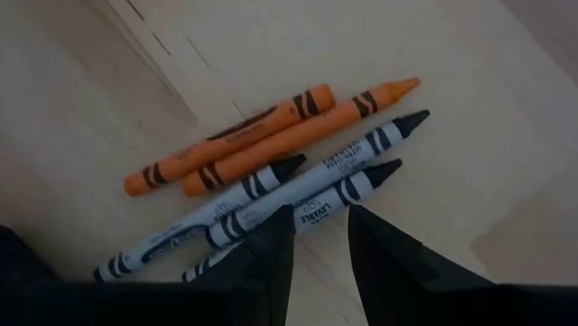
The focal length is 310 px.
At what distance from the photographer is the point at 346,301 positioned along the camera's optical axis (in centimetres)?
11.8

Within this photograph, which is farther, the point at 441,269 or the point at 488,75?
the point at 488,75

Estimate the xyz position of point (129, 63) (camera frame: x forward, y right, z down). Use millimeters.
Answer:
(114, -59, -37)

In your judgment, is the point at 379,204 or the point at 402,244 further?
the point at 379,204

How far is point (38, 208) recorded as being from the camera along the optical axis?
122mm

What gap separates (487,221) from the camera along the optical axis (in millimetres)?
112

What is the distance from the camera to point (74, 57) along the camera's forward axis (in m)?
0.115

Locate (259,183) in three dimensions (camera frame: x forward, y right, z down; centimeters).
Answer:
(10.8, -1.0, 0.7)

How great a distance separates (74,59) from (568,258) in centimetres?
19.8

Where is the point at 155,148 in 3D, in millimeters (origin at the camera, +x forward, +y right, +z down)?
(117, -51, -5)

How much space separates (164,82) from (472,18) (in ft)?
0.370

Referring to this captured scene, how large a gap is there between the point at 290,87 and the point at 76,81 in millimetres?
81

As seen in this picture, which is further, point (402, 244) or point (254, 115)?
point (254, 115)

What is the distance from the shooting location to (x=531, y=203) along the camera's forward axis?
111 millimetres

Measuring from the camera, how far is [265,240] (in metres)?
0.075

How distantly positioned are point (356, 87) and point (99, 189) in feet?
0.346

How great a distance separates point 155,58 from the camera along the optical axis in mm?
113

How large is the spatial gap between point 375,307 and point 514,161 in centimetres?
7.7

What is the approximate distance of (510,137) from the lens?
109mm

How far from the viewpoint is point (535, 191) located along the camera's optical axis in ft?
0.361
